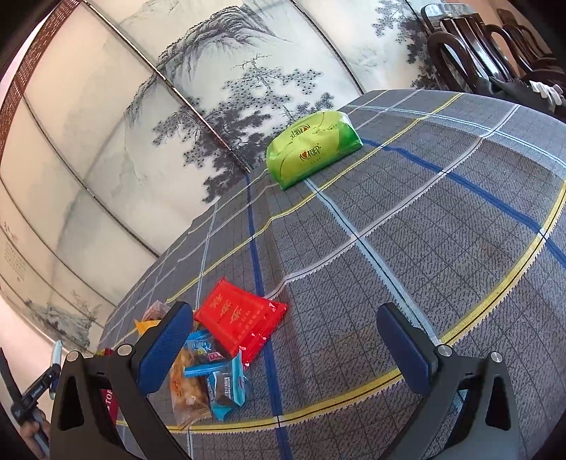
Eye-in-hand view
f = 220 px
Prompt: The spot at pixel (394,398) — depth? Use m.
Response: 0.078

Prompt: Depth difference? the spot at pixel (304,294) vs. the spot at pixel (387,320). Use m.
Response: 0.077

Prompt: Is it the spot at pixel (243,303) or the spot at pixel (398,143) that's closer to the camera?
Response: spot at pixel (243,303)

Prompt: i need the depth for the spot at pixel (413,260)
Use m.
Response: 0.126

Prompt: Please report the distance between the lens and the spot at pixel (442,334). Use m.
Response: 0.084

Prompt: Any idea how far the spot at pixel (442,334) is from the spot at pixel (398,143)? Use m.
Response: 0.223

